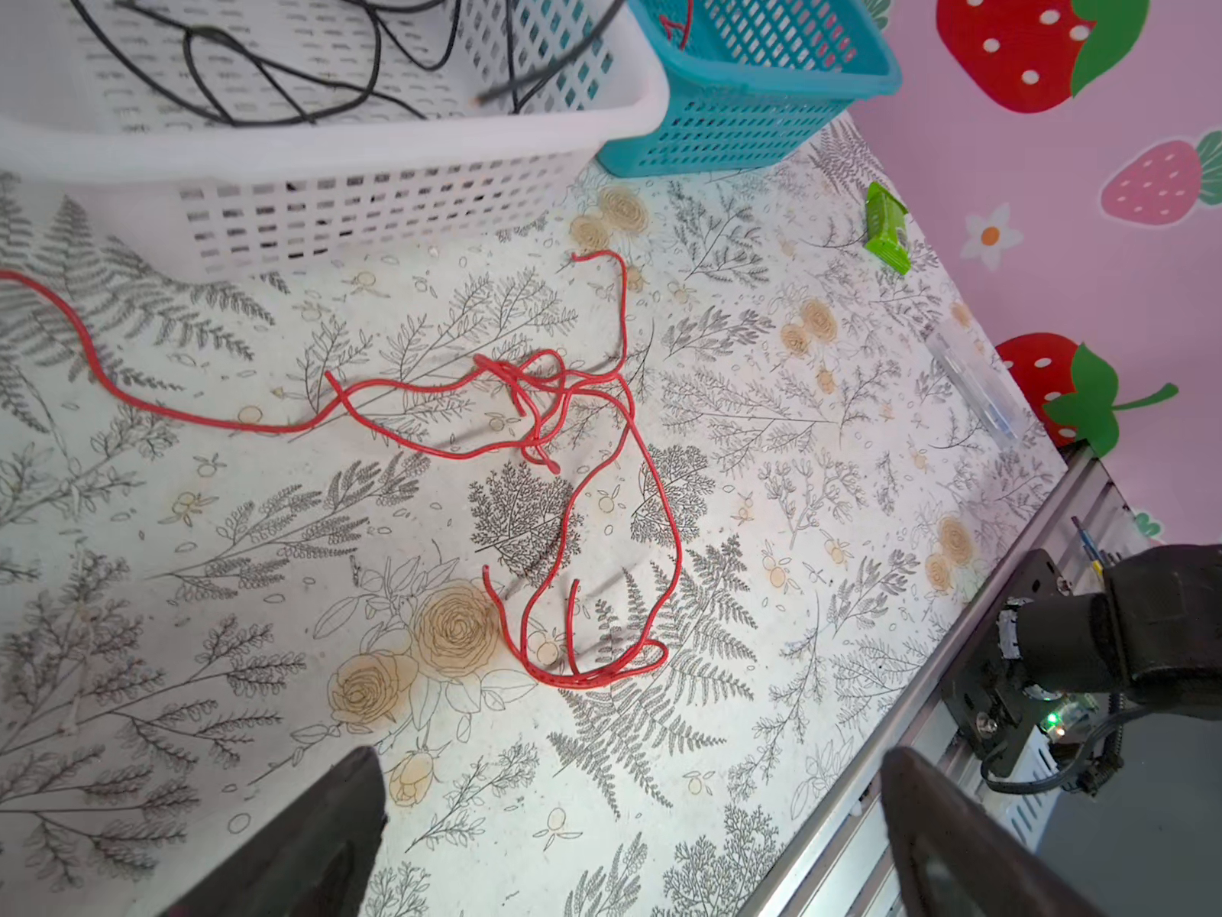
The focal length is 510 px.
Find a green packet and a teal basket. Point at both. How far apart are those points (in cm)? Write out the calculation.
Green packet: pixel (884, 208), depth: about 49.2 cm
Teal basket: pixel (726, 122), depth: about 34.1 cm
Gap across the image: about 17.7 cm
Depth gap = 49.2 - 34.1 = 15.1 cm
Distance = sqrt(gap across the image^2 + depth gap^2) = sqrt(17.7^2 + 15.1^2) = 23.3 cm
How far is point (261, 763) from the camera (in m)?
0.190
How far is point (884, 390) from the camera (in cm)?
42.7
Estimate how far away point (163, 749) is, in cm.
18.0
